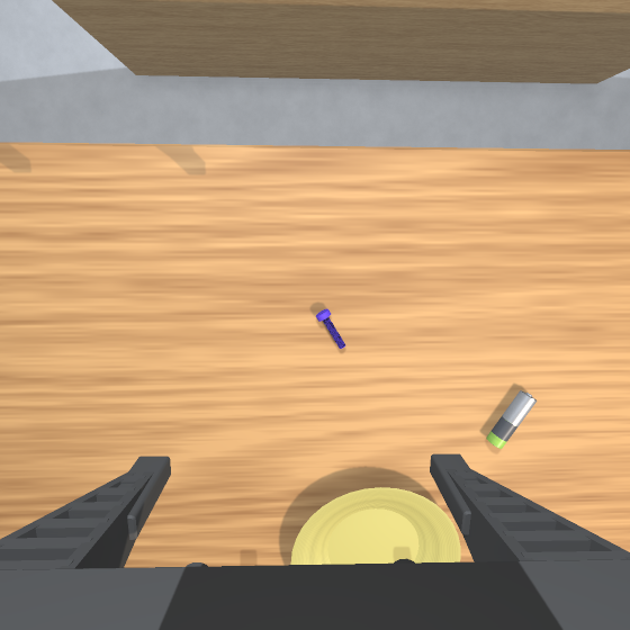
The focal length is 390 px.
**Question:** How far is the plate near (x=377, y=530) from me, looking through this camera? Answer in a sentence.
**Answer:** I'd estimate 349 millimeters.

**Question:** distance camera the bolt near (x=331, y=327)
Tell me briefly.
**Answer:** 298 millimeters.

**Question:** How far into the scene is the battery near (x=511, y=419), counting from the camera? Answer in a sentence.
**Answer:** I'd estimate 318 millimeters.

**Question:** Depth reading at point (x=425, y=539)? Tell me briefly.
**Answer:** 349 millimeters.

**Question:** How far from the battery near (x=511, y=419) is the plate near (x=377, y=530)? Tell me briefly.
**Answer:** ~154 millimeters

